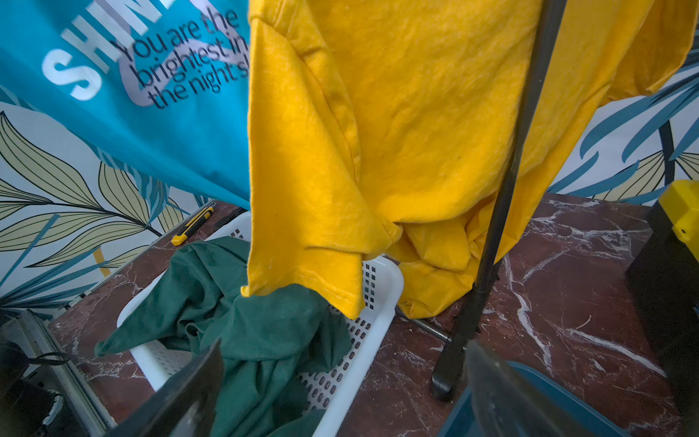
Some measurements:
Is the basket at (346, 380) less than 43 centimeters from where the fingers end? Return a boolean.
true
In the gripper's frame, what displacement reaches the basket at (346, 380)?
right 0.1 centimeters; down 16.1 centimeters; forward 9.0 centimeters
